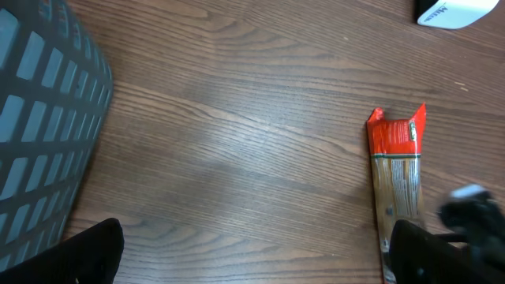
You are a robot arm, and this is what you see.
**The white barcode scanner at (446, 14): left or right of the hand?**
right

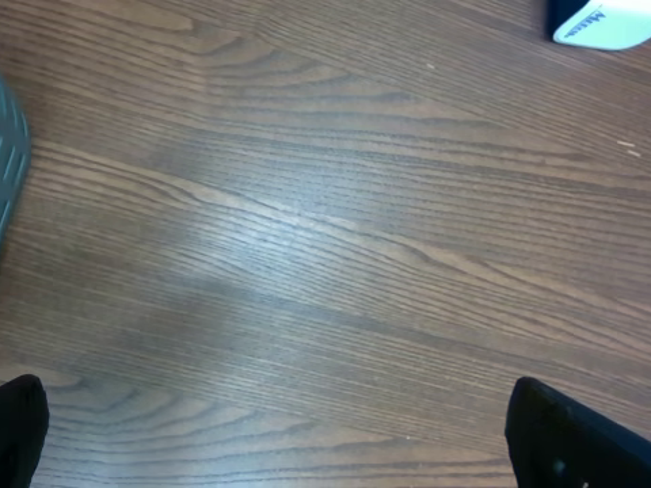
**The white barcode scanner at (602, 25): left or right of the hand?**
right

